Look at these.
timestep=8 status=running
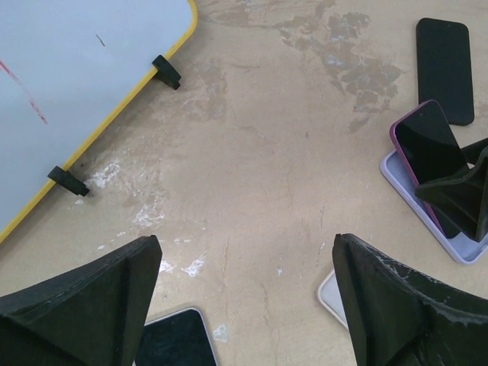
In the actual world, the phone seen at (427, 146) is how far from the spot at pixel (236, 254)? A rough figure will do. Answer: approx 230 millimeters
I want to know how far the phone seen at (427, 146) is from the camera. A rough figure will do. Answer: 329 millimeters from the camera.
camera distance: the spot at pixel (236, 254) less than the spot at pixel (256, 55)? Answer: yes
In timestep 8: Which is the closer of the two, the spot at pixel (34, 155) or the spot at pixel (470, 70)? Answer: The spot at pixel (34, 155) is closest.
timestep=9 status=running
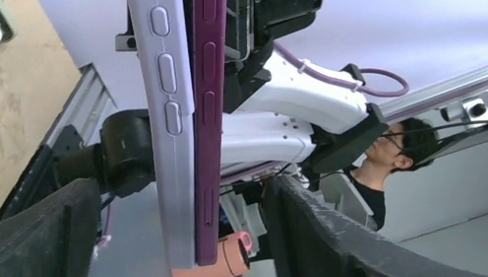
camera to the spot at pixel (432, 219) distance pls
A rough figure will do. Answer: Its depth is about 3458 millimeters.
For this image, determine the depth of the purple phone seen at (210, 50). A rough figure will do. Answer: Roughly 110 millimeters.
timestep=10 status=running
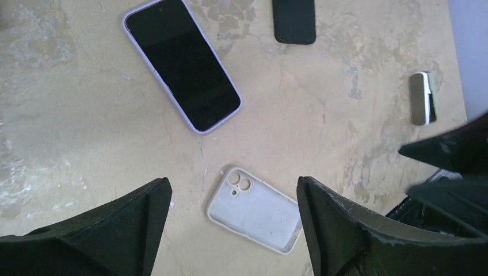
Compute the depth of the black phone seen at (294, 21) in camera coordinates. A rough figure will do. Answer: Roughly 352 millimeters from the viewpoint.
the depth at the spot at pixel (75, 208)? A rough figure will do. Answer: It's 247 millimeters away.
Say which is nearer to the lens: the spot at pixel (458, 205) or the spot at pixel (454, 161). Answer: The spot at pixel (458, 205) sits closer.
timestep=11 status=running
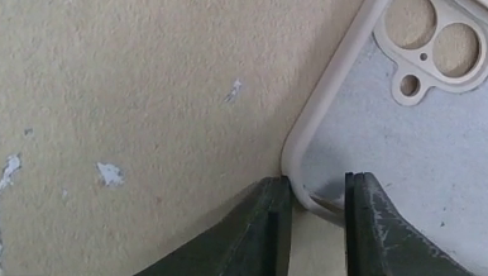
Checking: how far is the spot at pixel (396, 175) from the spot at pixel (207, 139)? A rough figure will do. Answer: About 57 millimeters.
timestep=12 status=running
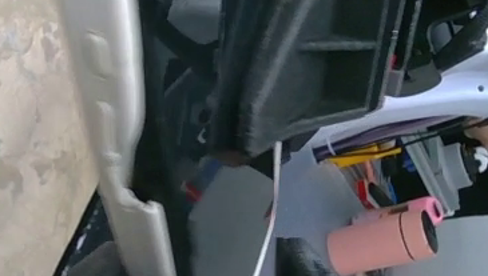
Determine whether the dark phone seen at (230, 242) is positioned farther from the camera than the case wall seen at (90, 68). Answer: yes
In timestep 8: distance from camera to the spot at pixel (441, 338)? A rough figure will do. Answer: Roughly 63 millimeters.
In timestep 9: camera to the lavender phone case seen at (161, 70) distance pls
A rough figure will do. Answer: I'd estimate 107 millimeters.
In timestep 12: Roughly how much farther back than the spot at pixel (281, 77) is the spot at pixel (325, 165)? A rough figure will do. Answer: 730 millimeters farther.
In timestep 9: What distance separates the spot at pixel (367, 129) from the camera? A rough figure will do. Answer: Depth: 509 millimeters.
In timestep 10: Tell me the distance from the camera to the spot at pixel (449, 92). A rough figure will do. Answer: 562 millimeters or so.
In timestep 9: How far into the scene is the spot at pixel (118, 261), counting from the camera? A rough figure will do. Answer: Estimated at 594 millimeters.
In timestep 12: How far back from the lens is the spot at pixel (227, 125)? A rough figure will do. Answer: Its depth is about 135 millimeters.
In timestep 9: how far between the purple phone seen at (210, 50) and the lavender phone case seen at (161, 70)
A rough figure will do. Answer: It comes to 14 millimeters.
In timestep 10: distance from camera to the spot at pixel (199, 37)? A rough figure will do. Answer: It's 285 millimeters away.
